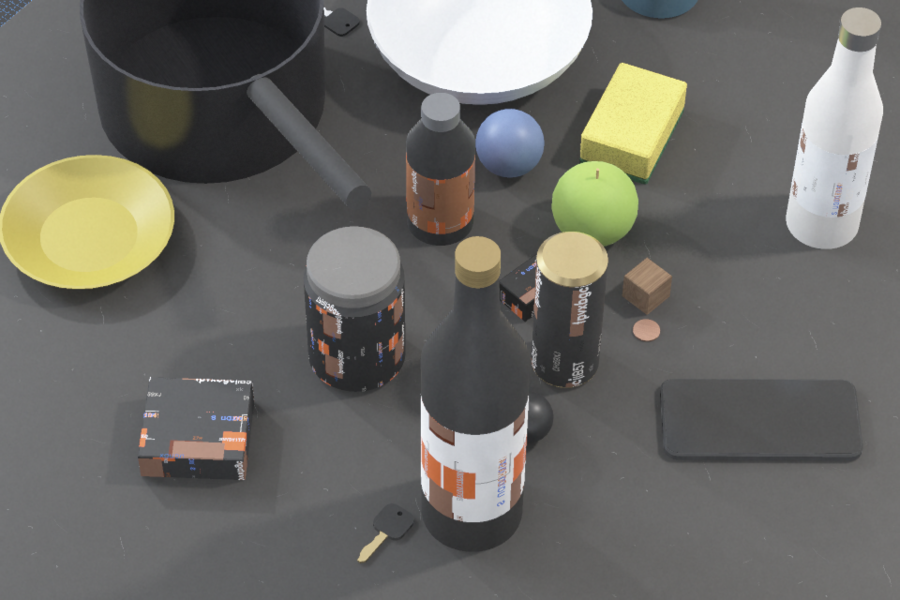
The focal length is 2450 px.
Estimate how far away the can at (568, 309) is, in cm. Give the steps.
True size ≈ 5.2 cm
Edges: (534, 306), (603, 312)
Size in the image = √((603 - 534)² + (312 - 306)²) = 69 px
Distance from the camera = focal length · true size / size in the image = 2450 · 5.2 / 69 = 184.6 cm
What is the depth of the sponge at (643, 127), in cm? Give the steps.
True size ≈ 6.6 cm
Edges: (597, 105), (668, 140)
Size in the image = √((668 - 597)² + (140 - 105)²) = 79 px
Distance from the camera = focal length · true size / size in the image = 2450 · 6.6 / 79 = 204.7 cm
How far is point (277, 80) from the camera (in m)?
1.97
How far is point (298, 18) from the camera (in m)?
2.11
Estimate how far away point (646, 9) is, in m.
2.15
